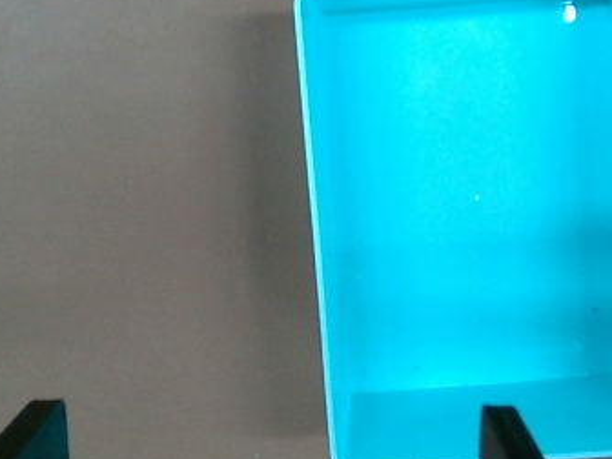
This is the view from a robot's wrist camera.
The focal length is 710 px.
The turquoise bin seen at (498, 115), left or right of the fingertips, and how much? right by 0.142 meters
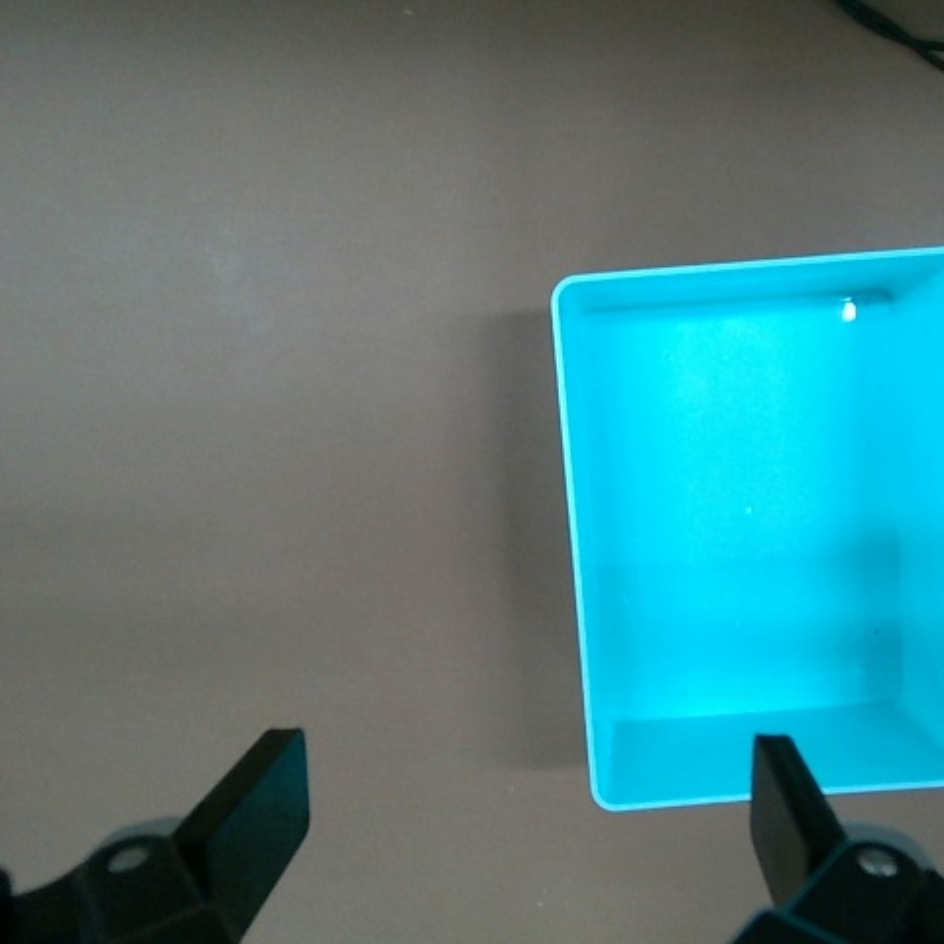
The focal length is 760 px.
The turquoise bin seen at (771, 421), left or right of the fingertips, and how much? right by 0.142 meters
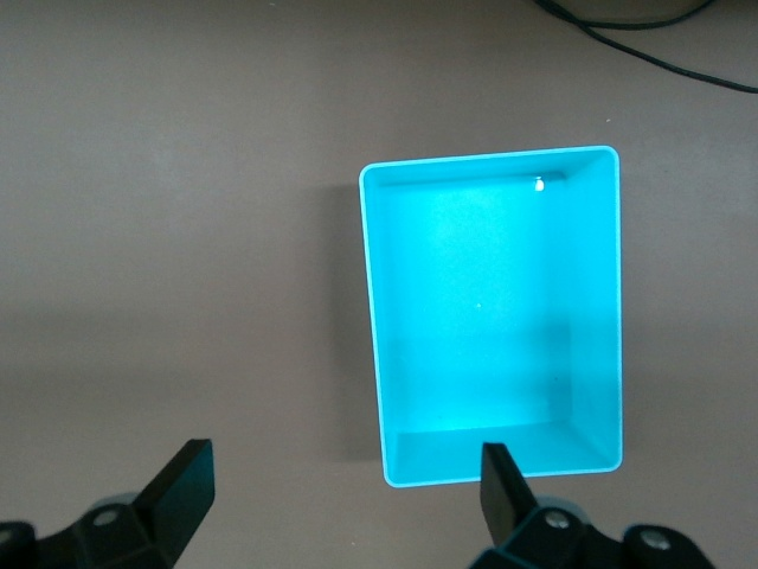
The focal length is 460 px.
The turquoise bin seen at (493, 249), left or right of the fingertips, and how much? right by 0.142 meters
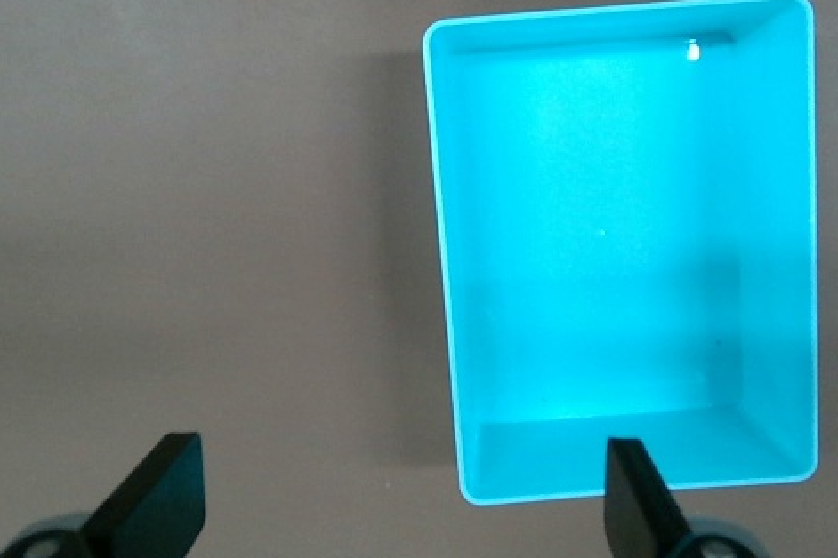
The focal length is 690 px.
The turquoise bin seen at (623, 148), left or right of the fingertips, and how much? right by 0.142 meters
